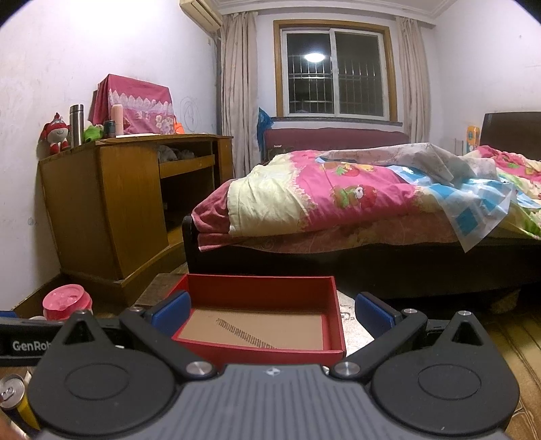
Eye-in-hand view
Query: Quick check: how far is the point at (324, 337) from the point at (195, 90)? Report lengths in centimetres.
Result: Around 257.0 cm
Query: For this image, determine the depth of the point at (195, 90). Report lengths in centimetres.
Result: Around 216.5 cm
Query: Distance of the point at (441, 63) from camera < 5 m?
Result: Yes
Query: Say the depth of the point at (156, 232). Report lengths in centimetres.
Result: Around 100.9 cm
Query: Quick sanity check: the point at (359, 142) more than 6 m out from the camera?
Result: No
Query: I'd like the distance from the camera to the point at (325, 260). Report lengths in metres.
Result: Around 0.598 m
